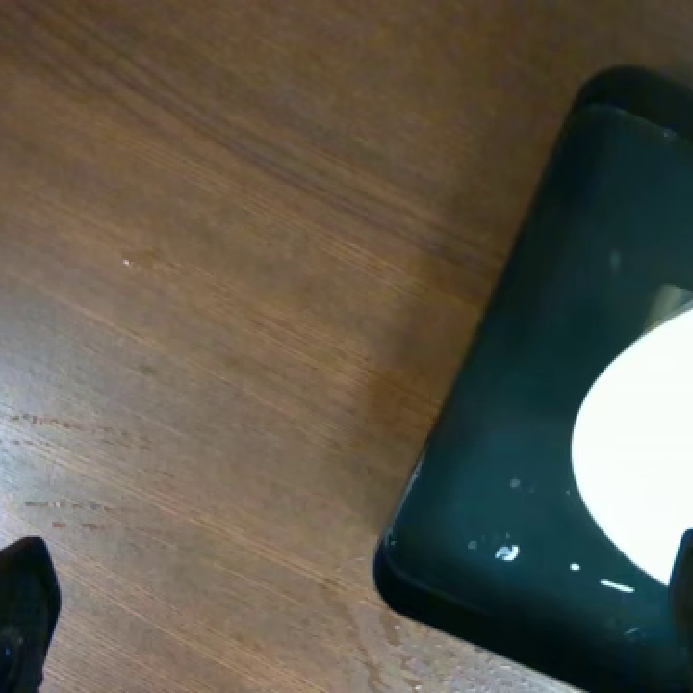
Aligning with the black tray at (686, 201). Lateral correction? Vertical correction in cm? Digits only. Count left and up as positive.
-16.0, 0.1
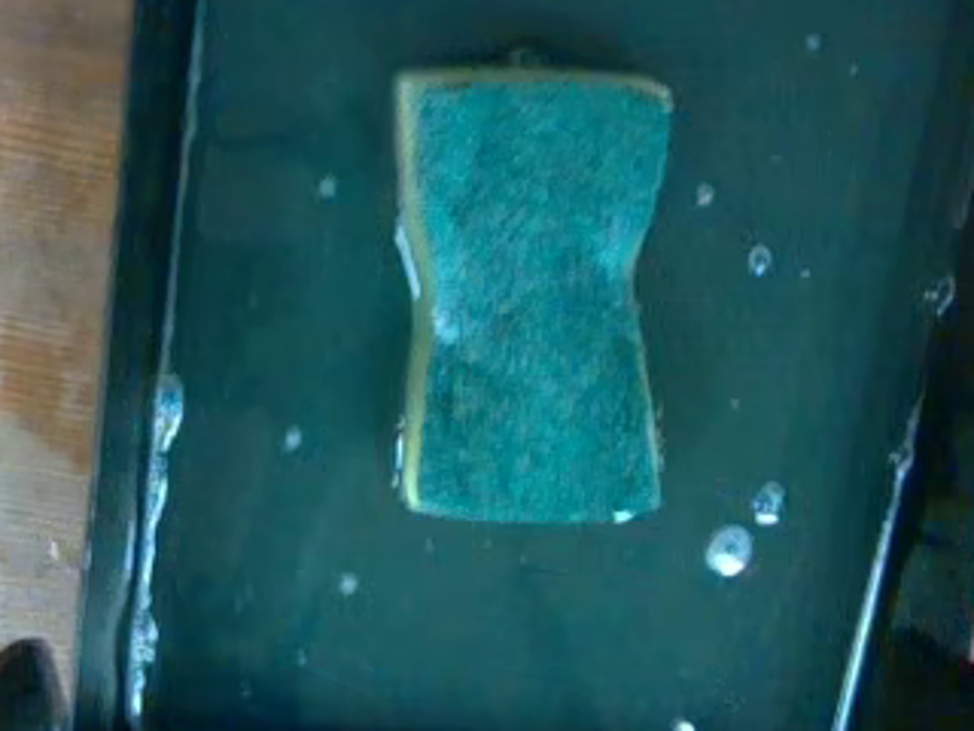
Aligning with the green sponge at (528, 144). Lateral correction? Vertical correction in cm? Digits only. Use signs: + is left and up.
-1.1, 2.1
